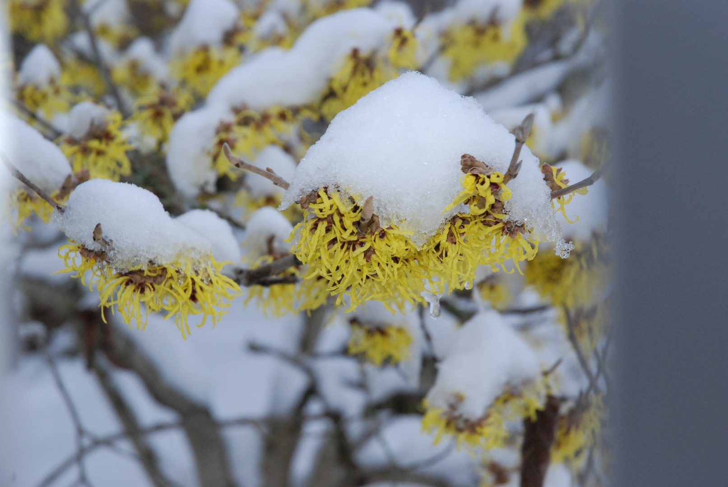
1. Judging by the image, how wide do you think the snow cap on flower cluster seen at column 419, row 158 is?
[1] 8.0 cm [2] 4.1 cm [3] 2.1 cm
1
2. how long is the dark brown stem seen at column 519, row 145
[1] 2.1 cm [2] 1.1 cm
1
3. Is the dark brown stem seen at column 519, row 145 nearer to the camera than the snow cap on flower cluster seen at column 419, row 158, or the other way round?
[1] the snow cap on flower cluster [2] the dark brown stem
2
